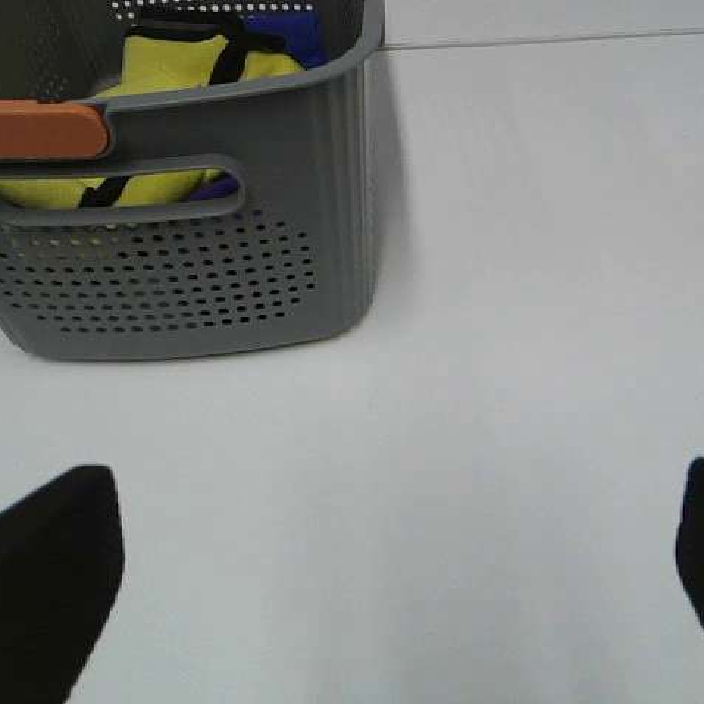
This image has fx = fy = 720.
what's the in-plane offset to the orange bar at (21,130) from the tool tip's line
A) 0.15 m to the right, then 0.04 m up
B) 0.15 m to the left, then 0.04 m up
C) 0.15 m to the left, then 0.04 m down
D) 0.15 m to the right, then 0.04 m down

B

Is the orange bar at (21,130) beyond where the jaws end up after a 0.5 m advance along their pointing direction?
A) Yes
B) No

B

